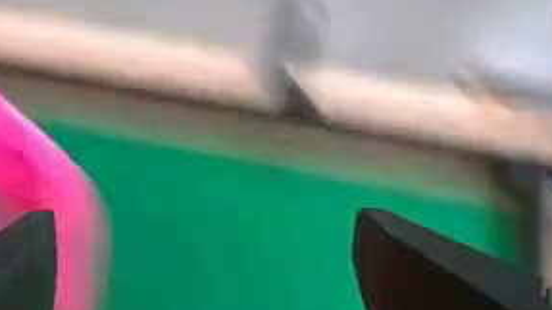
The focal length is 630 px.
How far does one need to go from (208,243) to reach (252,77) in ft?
0.357

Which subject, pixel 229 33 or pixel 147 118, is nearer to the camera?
pixel 147 118

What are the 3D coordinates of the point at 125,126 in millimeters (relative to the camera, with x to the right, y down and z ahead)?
(-95, -18, 387)

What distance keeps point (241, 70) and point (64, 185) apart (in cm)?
17.9

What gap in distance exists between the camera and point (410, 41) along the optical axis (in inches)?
57.42

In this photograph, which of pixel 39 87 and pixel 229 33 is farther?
pixel 229 33

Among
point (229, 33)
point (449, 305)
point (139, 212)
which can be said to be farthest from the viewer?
point (229, 33)

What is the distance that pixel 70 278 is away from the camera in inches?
9.51

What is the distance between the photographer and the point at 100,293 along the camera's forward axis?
1.148ft

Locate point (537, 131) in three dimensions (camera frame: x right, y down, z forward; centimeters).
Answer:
(15.3, -1.5, 41.1)

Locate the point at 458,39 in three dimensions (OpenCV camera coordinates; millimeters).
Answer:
(394, -257, 1476)

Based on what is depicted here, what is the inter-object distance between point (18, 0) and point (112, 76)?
114.0 centimetres

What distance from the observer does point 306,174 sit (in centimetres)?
38.8

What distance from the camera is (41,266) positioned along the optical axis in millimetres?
87

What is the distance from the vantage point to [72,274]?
0.795ft

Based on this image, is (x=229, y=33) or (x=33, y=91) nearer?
(x=33, y=91)

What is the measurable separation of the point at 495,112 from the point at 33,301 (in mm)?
382

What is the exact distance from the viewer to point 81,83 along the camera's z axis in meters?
0.392

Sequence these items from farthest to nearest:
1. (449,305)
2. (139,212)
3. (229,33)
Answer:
(229,33) → (139,212) → (449,305)

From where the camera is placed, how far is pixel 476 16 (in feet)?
4.928

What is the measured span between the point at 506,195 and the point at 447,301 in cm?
33.2

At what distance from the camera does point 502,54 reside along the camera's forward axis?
1.475 m

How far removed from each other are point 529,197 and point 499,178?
20 mm
